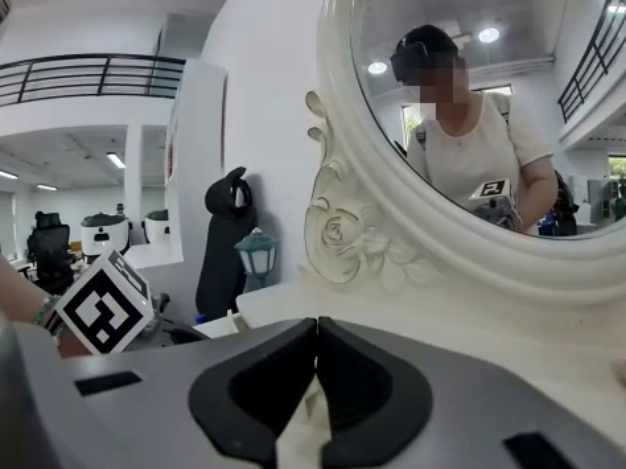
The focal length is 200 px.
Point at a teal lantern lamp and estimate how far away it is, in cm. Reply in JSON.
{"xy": [258, 249], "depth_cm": 33.6}
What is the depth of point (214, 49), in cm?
142.4
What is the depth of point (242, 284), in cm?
53.6
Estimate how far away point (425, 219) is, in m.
0.187
